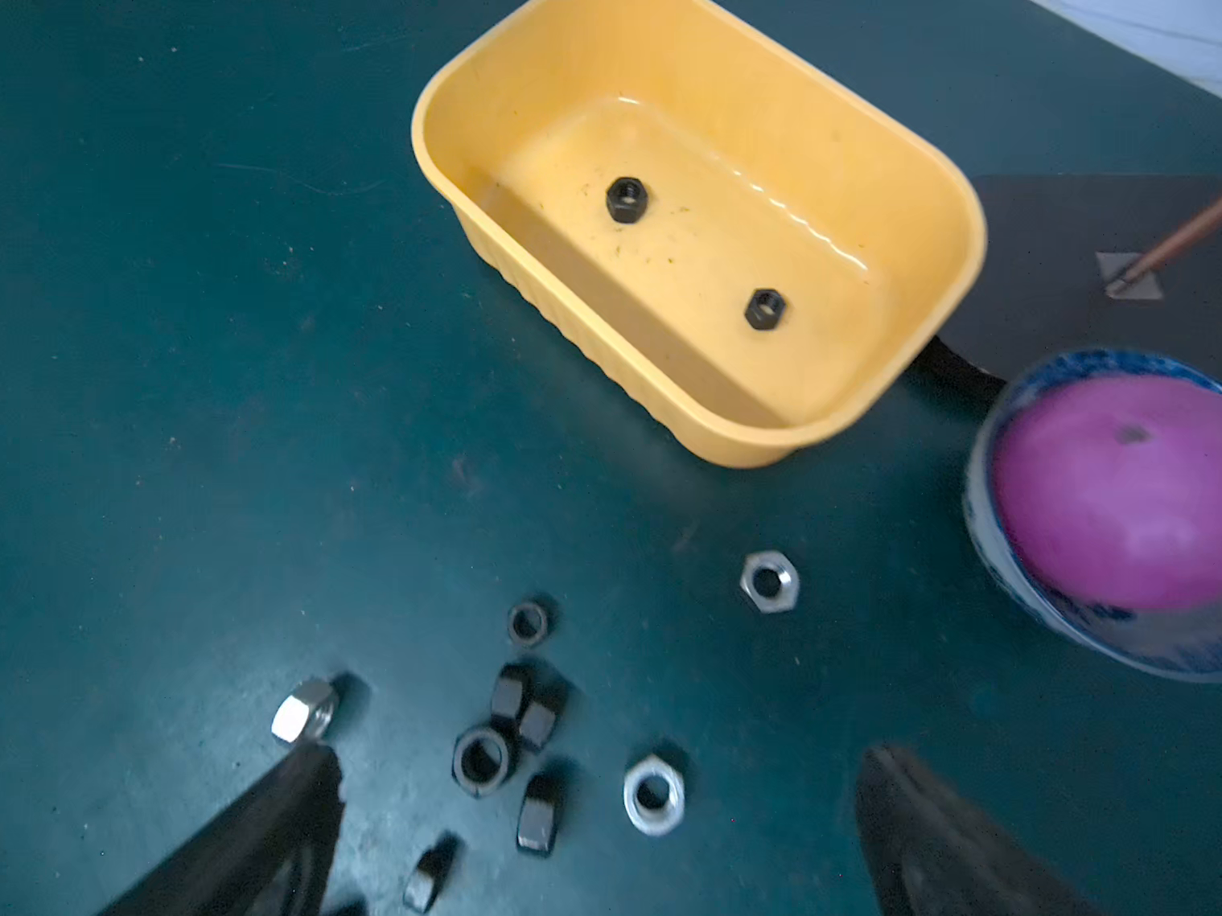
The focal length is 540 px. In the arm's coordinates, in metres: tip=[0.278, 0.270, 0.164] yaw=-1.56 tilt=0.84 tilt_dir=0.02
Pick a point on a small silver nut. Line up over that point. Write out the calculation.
Small silver nut: pixel (768, 581)
Going straight down, the gripper lands at: (594, 735)
Error right in the picture: about 0.082 m
Error up in the picture: about 0.062 m
Picture right, in the arm's axes = (cos(yaw), sin(yaw)) = (cos(-1.56), sin(-1.56)) = (0.011, -1.000)
Picture up, in the arm's axes = (-sin(yaw), cos(yaw)) = (1.000, 0.011)
Move = error right * picture right + error up * picture up = 0.082 * (0.011, -1.000) + 0.062 * (1.000, 0.011) = (0.063, -0.081) m
Goal = tip + move = (0.278, 0.270) + (0.063, -0.081) = (0.341, 0.189) m
Length of the move = sqrt(0.063^2 + (-0.081)^2) = 0.103 m
Already lined up (within 0.02 m)? 0.103 >= 0.02, so no
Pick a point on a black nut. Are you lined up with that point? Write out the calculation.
Black nut: pixel (623, 195)
Going straight down, the gripper lands at: (594, 735)
Error right in the picture: about 0.017 m
Error up in the picture: about 0.272 m
Picture right, in the arm's axes = (cos(yaw), sin(yaw)) = (cos(-1.56), sin(-1.56)) = (0.011, -1.000)
Picture up, in the arm's axes = (-sin(yaw), cos(yaw)) = (1.000, 0.011)
Move = error right * picture right + error up * picture up = 0.017 * (0.011, -1.000) + 0.272 * (1.000, 0.011) = (0.272, -0.014) m
Goal = tip + move = (0.278, 0.270) + (0.272, -0.014) = (0.550, 0.256) m
Length of the move = sqrt(0.272^2 + (-0.014)^2) = 0.272 m
Lined up (within 0.02 m)? 0.272 >= 0.02, so no
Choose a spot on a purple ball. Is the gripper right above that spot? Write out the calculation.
Purple ball: pixel (1144, 480)
Going straight down, the gripper lands at: (594, 735)
Error right in the picture: about 0.186 m
Error up in the picture: about 0.078 m
Picture right, in the arm's axes = (cos(yaw), sin(yaw)) = (cos(-1.56), sin(-1.56)) = (0.011, -1.000)
Picture up, in the arm's axes = (-sin(yaw), cos(yaw)) = (1.000, 0.011)
Move = error right * picture right + error up * picture up = 0.186 * (0.011, -1.000) + 0.078 * (1.000, 0.011) = (0.080, -0.185) m
Goal = tip + move = (0.278, 0.270) + (0.080, -0.185) = (0.358, 0.085) m
Length of the move = sqrt(0.080^2 + (-0.185)^2) = 0.202 m
Lined up (within 0.02 m)? 0.202 >= 0.02, so no
